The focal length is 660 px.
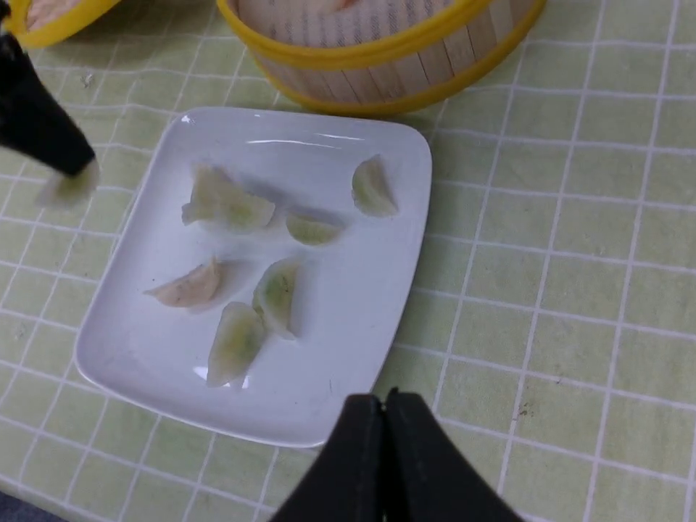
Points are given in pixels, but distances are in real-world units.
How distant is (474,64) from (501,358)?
20.9 centimetres

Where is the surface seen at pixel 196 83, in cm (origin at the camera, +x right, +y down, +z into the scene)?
(-13.2, -15.5, 58.0)

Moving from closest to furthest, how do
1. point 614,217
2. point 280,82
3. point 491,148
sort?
point 614,217 → point 491,148 → point 280,82

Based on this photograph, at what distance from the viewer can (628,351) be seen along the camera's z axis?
1.207 ft

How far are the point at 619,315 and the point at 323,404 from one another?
0.186 meters

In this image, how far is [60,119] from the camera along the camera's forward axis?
399mm

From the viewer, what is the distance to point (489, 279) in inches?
16.30

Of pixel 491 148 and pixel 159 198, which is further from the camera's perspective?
pixel 159 198

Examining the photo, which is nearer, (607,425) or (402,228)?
(607,425)

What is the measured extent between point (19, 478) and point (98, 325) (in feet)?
0.410

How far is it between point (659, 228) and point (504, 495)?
181mm

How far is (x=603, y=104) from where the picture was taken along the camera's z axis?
0.432m

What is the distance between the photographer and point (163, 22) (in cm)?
62.7

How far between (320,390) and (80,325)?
21.9 centimetres

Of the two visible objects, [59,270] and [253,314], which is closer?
[253,314]

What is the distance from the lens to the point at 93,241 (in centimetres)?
55.1

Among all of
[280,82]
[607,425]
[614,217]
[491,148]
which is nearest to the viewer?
[607,425]

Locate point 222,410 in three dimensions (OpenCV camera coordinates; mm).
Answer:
(-84, 101, 442)

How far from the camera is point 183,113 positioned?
1.745 ft

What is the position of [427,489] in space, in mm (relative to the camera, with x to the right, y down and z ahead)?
(10, 29, 82)

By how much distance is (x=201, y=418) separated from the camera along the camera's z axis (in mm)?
438

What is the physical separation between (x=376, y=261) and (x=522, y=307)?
0.333ft

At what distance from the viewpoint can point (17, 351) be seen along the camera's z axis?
21.08 inches
